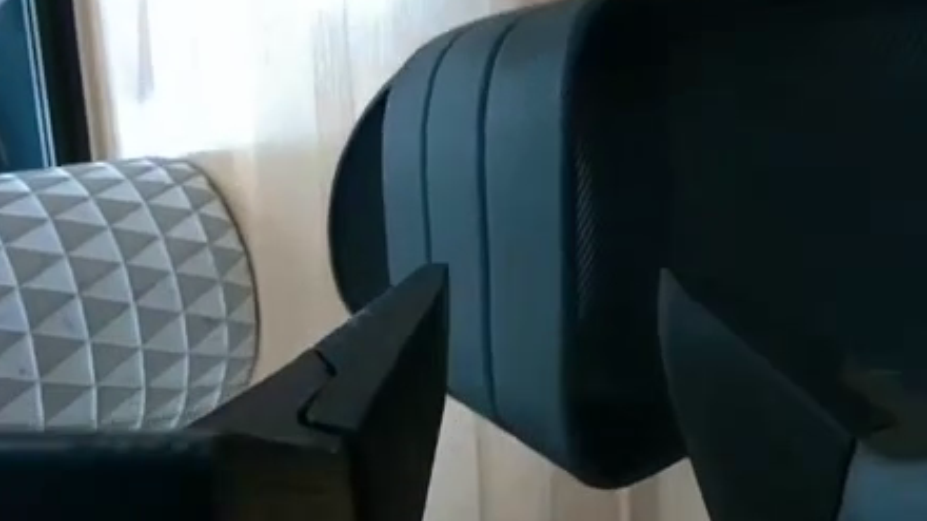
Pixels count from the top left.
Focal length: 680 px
Q: Looking at the image, how far left or right of the fingertips is the black slide at (816,197)? Measure in mm.
A: Right 47 mm.
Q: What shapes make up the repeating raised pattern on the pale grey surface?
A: Triangles
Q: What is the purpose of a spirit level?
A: A spirit level shows whether a surface is perfectly horizontal or vertical.
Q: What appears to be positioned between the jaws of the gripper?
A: A dark slide sandal
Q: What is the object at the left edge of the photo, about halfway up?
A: A pale, textured slide sandal
